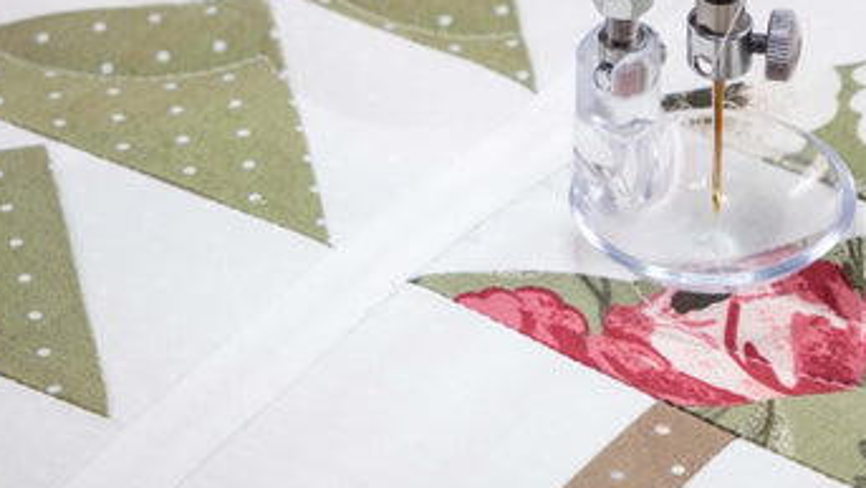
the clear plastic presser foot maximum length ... 4.3 cm
